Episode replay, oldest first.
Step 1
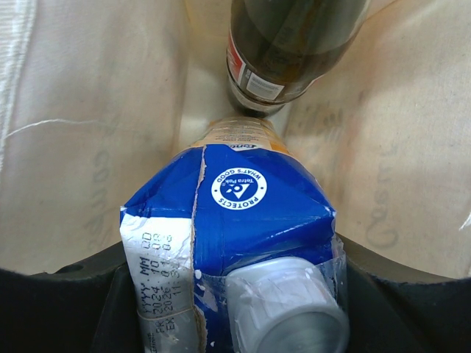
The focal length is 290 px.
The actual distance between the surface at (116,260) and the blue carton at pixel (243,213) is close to 0.039 meters.
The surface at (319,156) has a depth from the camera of 0.222 meters.
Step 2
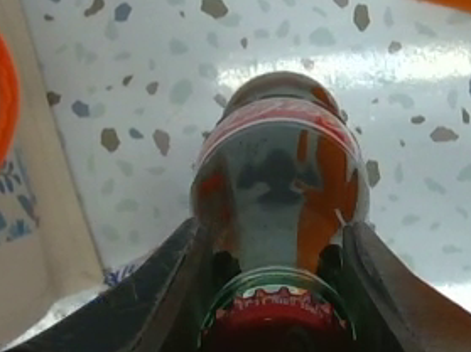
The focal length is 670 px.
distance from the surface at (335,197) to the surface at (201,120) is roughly 0.359 meters
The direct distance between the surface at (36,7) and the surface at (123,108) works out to 0.105 meters.
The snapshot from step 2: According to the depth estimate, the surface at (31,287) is 0.457 meters from the camera.
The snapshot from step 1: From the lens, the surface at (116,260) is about 0.082 meters away.
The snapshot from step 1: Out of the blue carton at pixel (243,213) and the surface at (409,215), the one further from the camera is the surface at (409,215).
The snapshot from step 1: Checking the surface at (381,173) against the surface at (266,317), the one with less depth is the surface at (266,317).
